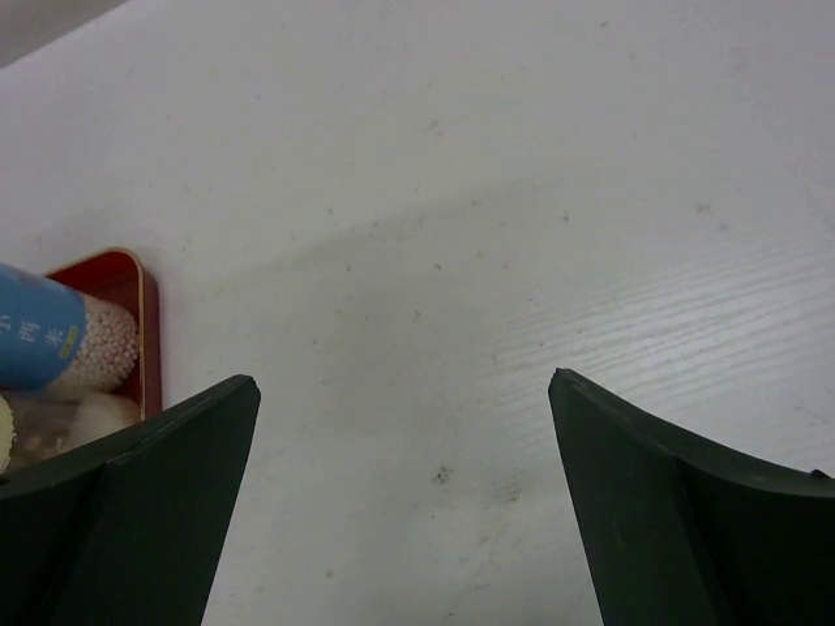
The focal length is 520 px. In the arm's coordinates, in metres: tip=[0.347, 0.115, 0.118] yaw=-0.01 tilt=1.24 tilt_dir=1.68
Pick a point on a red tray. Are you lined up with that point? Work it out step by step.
Red tray: at (111, 274)
Spot straight below the gripper: (479, 426)
Offset right in the picture ~ -0.232 m
Offset up in the picture ~ 0.107 m
Picture right, in the arm's axes = (cos(yaw), sin(yaw)) = (cos(-0.01), sin(-0.01)) = (1.000, -0.010)
Picture up, in the arm's axes = (-sin(yaw), cos(yaw)) = (0.010, 1.000)
Move = offset right * picture right + offset up * picture up = -0.232 * (1.000, -0.010) + 0.107 * (0.010, 1.000) = (-0.231, 0.109) m
Goal = tip + move = (0.347, 0.115) + (-0.231, 0.109) = (0.116, 0.224) m
Distance to move = sqrt((-0.231)**2 + 0.109**2) = 0.255 m
Lined up (within 0.02 m)? 0.255 >= 0.02, so no
